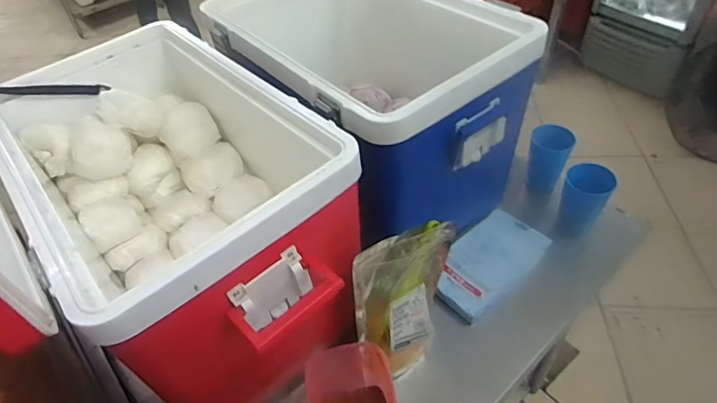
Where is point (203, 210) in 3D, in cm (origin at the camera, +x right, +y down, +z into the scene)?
(-23.5, 1.4, 68.2)

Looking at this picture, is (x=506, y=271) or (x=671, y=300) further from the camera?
(x=671, y=300)

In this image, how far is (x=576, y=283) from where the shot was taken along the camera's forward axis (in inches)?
32.45

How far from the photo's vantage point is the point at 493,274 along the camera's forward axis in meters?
0.760

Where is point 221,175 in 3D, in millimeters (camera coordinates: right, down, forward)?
(-212, -40, 699)

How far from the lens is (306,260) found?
0.468 meters

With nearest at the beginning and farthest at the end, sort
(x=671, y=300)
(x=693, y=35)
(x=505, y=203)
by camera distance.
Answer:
1. (x=505, y=203)
2. (x=671, y=300)
3. (x=693, y=35)

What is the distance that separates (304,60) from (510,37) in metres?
0.473

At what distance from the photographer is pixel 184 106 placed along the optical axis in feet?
2.298

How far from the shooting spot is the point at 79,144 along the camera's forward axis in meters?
0.632

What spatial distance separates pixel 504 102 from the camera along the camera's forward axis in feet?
2.039

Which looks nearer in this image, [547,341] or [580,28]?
[547,341]

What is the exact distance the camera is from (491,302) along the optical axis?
72.2 cm

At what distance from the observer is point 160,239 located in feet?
2.170

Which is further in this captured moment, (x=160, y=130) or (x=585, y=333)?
(x=585, y=333)

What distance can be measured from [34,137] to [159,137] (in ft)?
0.554

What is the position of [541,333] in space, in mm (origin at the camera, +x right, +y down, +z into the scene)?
(329, 238, 836)

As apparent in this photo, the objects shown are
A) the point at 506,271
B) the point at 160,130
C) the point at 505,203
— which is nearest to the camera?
the point at 160,130

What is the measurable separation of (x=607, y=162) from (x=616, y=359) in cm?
90.6

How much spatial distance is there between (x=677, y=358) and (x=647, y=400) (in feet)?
0.544

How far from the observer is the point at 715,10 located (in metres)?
1.937

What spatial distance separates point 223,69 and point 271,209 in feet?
0.914

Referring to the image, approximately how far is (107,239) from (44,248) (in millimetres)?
211
